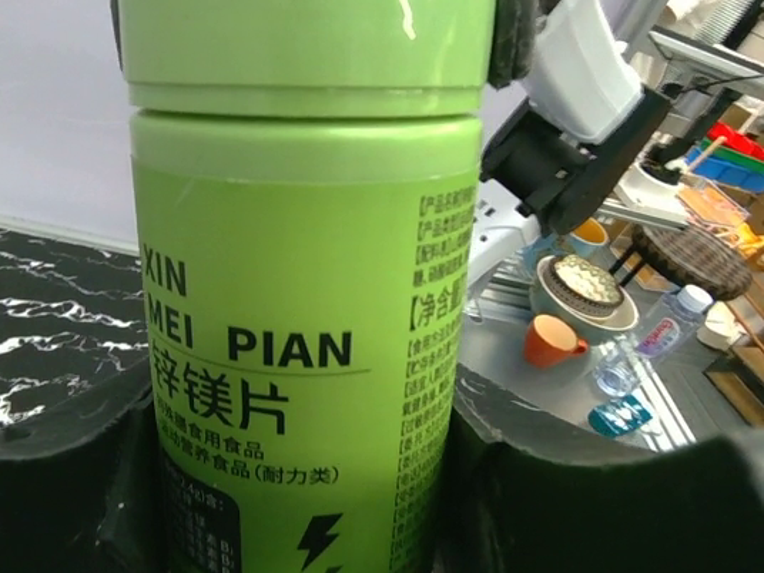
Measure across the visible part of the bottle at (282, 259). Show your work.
Actual size: about 4.7 cm
Opposite edges: (141, 259), (468, 259)
Apparent size = 468 - 141 = 327 px
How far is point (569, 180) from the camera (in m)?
0.44
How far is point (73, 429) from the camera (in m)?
0.08
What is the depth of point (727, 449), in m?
0.04
